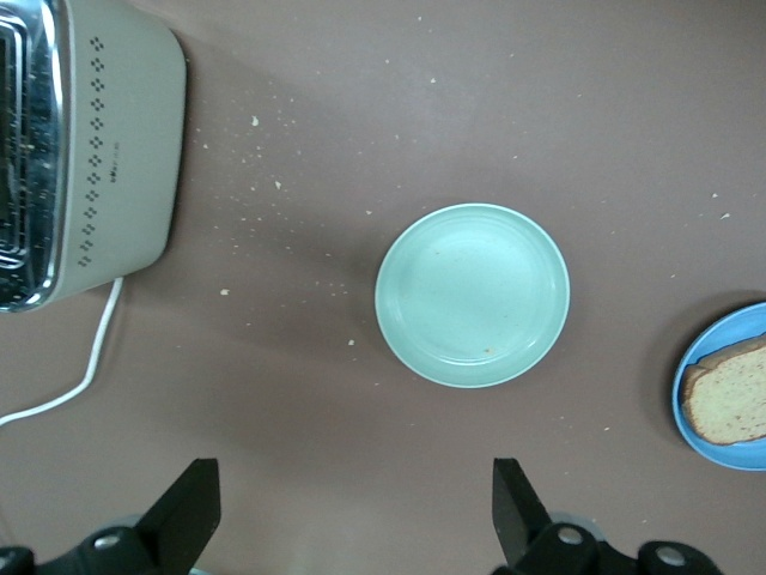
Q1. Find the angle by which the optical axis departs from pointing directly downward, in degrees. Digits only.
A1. 15

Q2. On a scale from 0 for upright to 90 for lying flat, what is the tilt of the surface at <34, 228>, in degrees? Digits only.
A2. 84

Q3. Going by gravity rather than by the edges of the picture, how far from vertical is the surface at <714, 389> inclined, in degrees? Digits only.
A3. 86

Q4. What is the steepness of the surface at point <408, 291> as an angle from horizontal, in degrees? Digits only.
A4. 7

